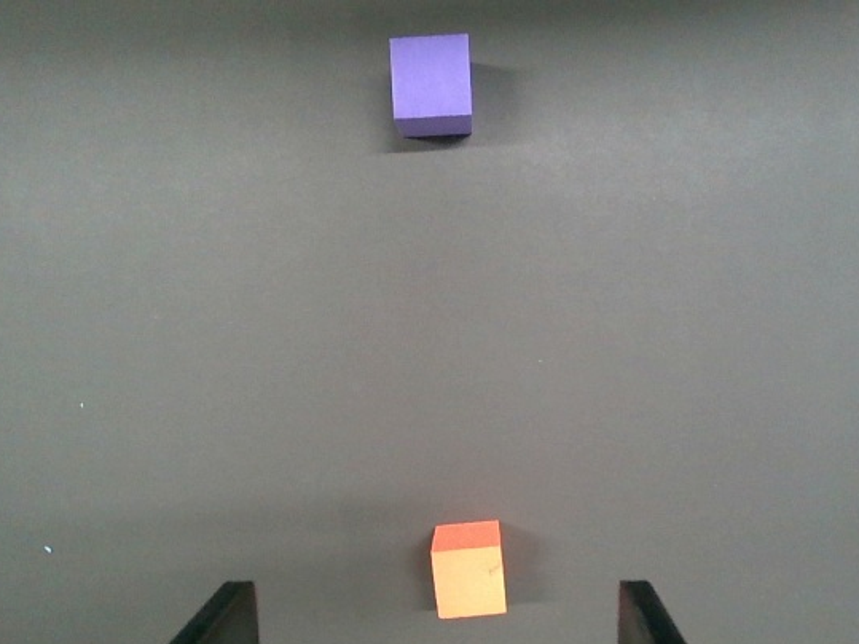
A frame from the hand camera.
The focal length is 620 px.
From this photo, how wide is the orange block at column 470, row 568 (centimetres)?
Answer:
6.2 centimetres.
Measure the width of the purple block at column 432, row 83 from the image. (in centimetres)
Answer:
6.1 centimetres.
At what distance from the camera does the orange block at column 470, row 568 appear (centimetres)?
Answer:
53.3 centimetres.
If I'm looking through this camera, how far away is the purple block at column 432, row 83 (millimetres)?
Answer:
472 millimetres.
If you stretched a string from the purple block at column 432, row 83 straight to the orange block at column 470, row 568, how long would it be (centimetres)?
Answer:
39.6 centimetres.
